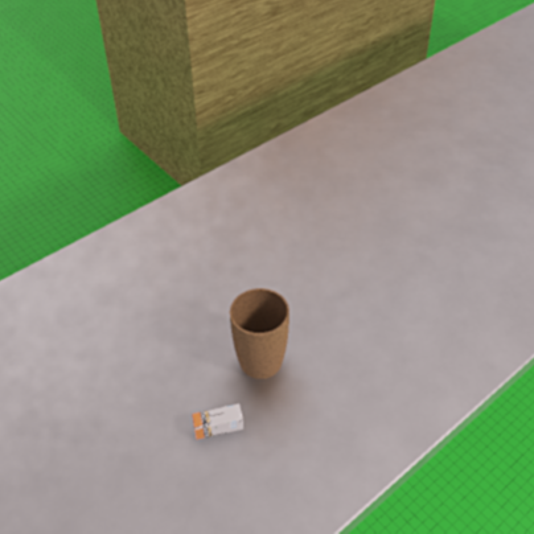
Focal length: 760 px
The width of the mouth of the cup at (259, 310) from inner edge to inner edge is 63 mm.
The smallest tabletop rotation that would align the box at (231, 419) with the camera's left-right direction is 13 deg.
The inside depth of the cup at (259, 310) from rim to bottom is 93 mm.
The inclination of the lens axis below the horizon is 48 deg.
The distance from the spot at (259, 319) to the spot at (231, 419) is 129 mm.
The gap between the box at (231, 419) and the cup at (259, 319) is 47 mm.
